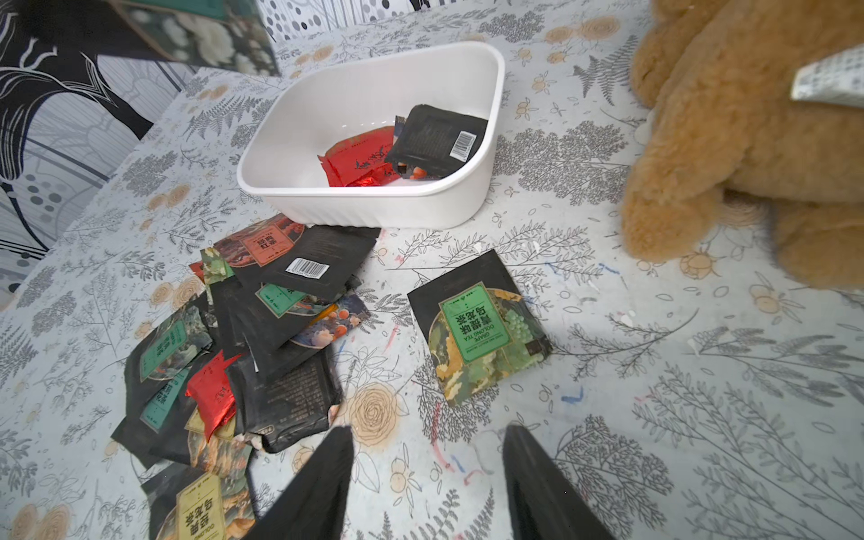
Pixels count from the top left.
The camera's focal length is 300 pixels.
The red sachet located at (208, 389) lies at roughly 236 millimeters from the camera.
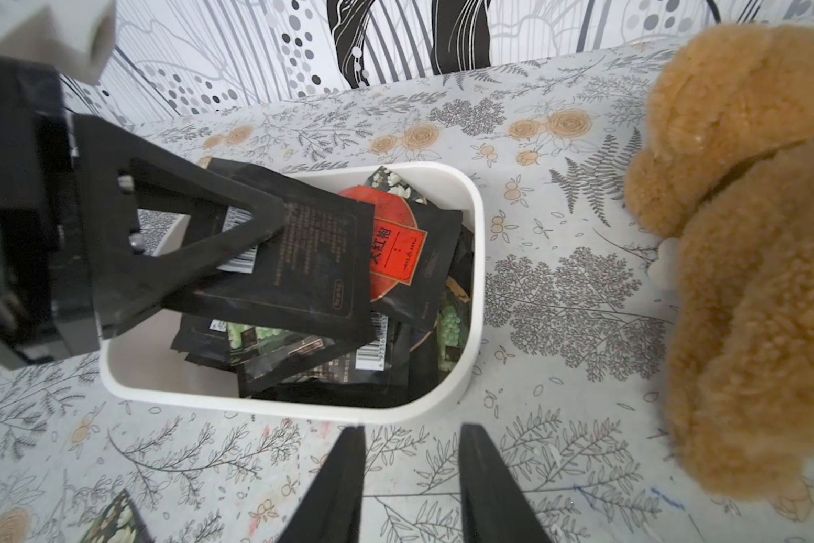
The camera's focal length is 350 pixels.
The white storage box located at (145, 372) lies at roughly 235 millimeters from the camera.
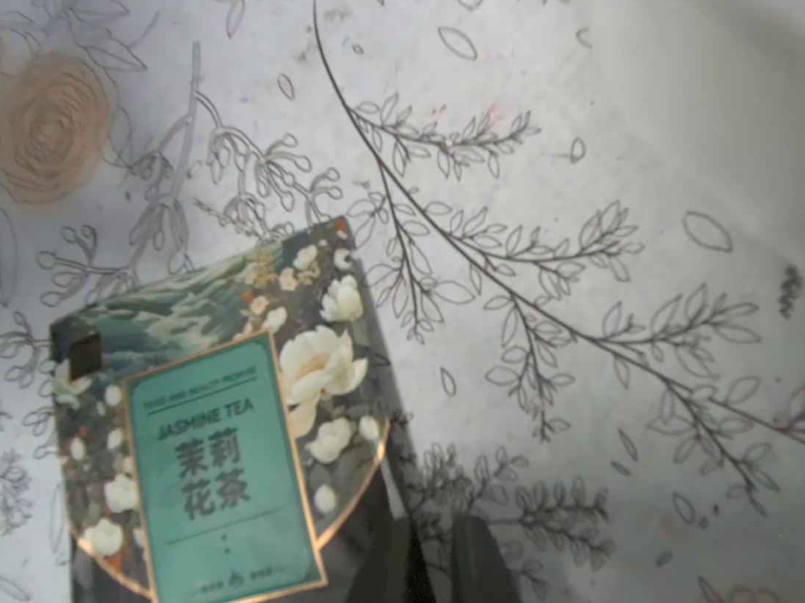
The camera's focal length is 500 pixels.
The teal label located at (231, 551) lies at roughly 104 millimeters from the camera.
